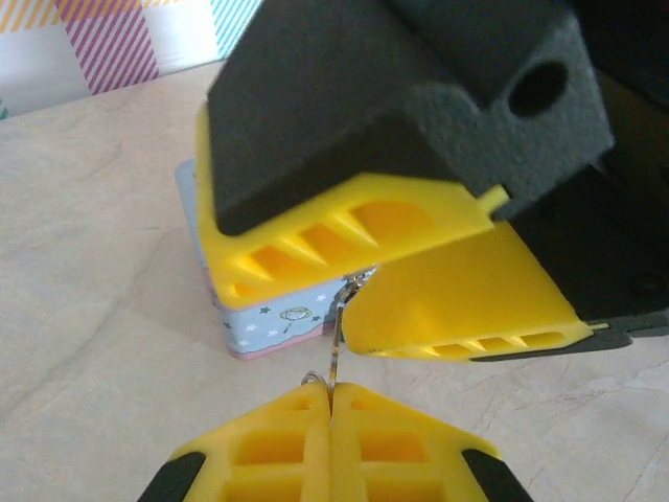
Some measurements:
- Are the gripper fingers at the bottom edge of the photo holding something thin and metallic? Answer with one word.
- Yes
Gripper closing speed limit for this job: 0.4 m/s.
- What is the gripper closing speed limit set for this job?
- 0.4 m/s
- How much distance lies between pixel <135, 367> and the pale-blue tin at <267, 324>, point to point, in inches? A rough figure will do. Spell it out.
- Four inches.
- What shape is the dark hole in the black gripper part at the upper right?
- round
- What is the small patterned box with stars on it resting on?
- the marbled surface
